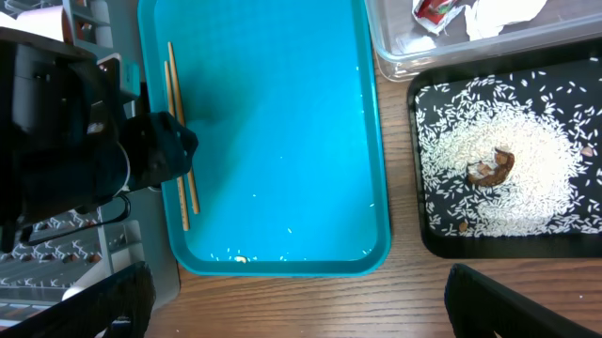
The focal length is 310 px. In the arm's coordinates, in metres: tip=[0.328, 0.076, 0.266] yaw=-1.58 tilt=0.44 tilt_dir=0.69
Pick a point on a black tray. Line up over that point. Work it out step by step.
Black tray: at (562, 245)
Where the gripper would land: (366, 177)
Error right in the image ≈ 0.191 m
Error up in the image ≈ -0.058 m
Image right, in the arm's axes = (cos(yaw), sin(yaw)) = (cos(-1.58), sin(-1.58)) = (-0.009, -1.000)
Image up, in the arm's axes = (-sin(yaw), cos(yaw)) = (1.000, -0.009)
Move = error right * image right + error up * image up = 0.191 * (-0.009, -1.000) + (-0.058) * (1.000, -0.009) = (-0.060, -0.190) m
Target = tip + move = (0.328, 0.076) + (-0.060, -0.190) = (0.268, -0.114) m
Distance to move = sqrt((-0.060)^2 + (-0.190)^2) = 0.199 m
Lined up to begin with (within 0.02 m)? 0.199 >= 0.02, so no
